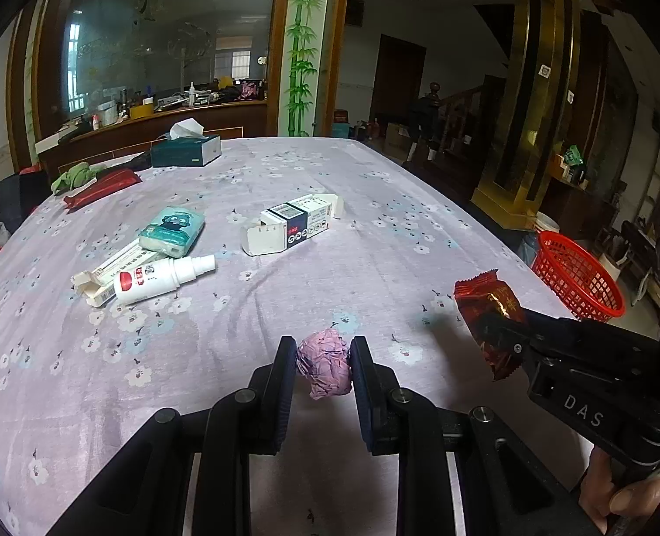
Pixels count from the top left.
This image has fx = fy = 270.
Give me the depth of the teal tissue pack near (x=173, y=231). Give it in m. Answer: I'd say 0.235 m.
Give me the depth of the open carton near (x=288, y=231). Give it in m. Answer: I'd say 0.265 m.
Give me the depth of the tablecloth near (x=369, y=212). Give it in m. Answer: I'd say 0.364 m.
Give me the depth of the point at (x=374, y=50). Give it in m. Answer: I'd say 3.450 m.
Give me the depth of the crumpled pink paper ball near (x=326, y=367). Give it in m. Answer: I'd say 0.105 m.
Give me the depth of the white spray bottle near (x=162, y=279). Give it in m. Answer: I'd say 0.193 m.
